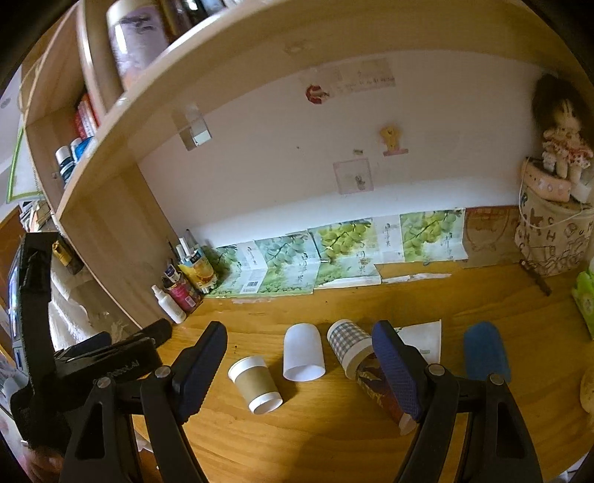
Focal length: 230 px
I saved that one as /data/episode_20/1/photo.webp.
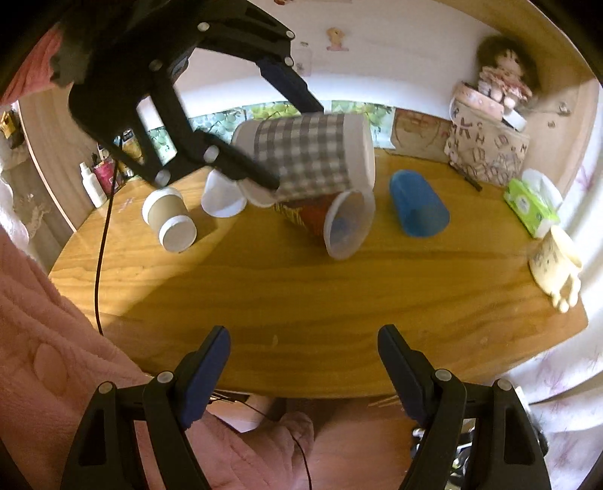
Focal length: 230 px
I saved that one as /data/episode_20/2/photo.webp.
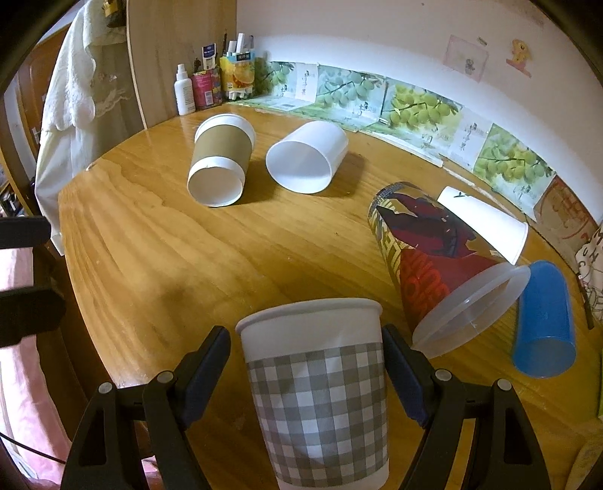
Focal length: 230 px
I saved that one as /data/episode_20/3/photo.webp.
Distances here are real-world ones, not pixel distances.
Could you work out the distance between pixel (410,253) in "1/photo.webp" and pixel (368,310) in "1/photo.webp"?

Approx. 18.0 centimeters.

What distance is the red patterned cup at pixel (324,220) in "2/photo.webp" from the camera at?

Approx. 22.7 centimeters.

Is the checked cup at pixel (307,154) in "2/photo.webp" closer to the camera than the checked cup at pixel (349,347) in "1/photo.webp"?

Yes.

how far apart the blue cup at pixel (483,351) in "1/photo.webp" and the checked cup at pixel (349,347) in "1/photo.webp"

Approx. 19.5 centimeters.

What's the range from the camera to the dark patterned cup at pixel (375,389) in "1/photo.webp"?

Approx. 24.5 centimeters.

